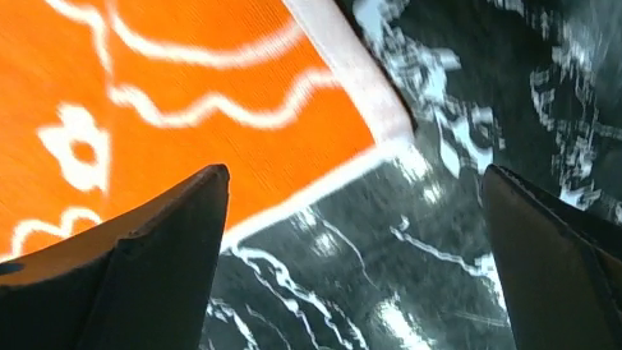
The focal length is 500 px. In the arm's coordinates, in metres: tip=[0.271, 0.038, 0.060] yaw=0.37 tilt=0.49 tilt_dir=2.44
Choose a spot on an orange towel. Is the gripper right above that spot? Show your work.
Orange towel: pixel (146, 33)
Spot straight below the gripper: (388, 106)
Gap right in the picture ≈ -0.097 m
Gap up in the picture ≈ 0.026 m
Picture right, in the arm's axes = (cos(yaw), sin(yaw)) = (cos(0.37), sin(0.37)) = (0.932, 0.362)
Picture up, in the arm's axes = (-sin(yaw), cos(yaw)) = (-0.362, 0.932)
Move = gap right · picture right + gap up · picture up = -0.097 · (0.932, 0.362) + 0.026 · (-0.362, 0.932) = (-0.100, -0.011) m
Goal = tip + move = (0.271, 0.038) + (-0.100, -0.011) = (0.171, 0.027) m
Length of the move = √((-0.100)² + (-0.011)²) = 0.101 m
Lined up (within 0.02 m)? 0.101 ≥ 0.02, so no
